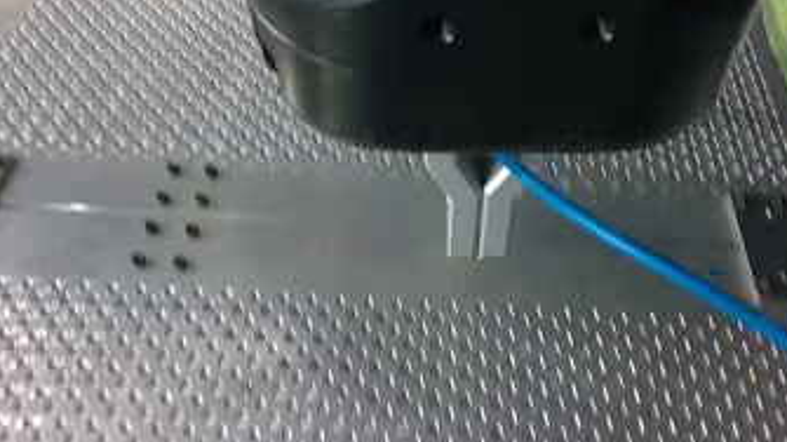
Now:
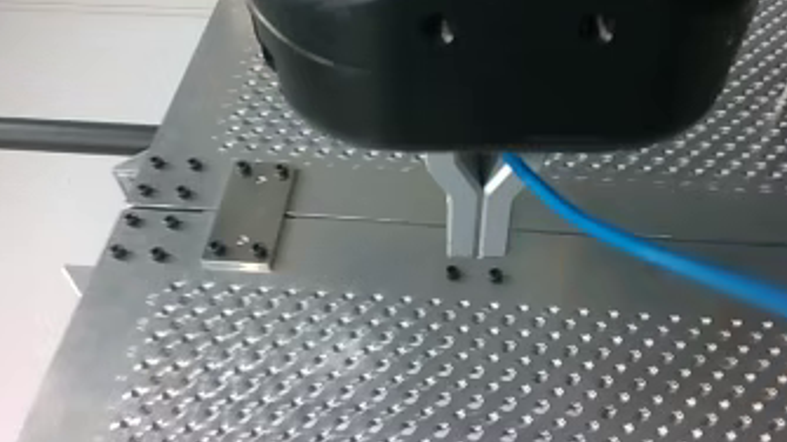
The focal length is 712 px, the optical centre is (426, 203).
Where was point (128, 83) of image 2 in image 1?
hidden
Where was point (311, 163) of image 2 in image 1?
[31, 152]
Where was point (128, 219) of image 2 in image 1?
out of view
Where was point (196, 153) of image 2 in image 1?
out of view
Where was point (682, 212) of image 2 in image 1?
[382, 204]
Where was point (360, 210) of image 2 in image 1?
[67, 200]
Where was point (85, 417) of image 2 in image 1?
out of view
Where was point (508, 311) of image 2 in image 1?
[183, 300]
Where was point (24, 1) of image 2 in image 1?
out of view
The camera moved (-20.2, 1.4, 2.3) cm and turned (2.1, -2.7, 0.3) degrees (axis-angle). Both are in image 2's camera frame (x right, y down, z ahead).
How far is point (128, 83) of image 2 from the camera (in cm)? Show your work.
Match in image 1: hidden, so can't triangulate
Estimated depth ≈ 170.2 cm
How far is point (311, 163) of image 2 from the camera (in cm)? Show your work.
Match in image 1: (31, 152)
Lens distortion: small
Corrected for the turn = (31, 152) rotated by (-2.1, 2.7, -0.3) degrees = (74, 181)
Shift in x = 74 - 311 = -237 px
Pixels from centre = 74 - 426 = -352 px
Depth = (focal length × move right - pixels from centre × move ahead) / shift = (712 × (-20.2) - (-352) × 2.3) / (-237) = (-14382.4 - (-809.6)) / (-237) = -13572.8 / (-237) = 57.3 cm
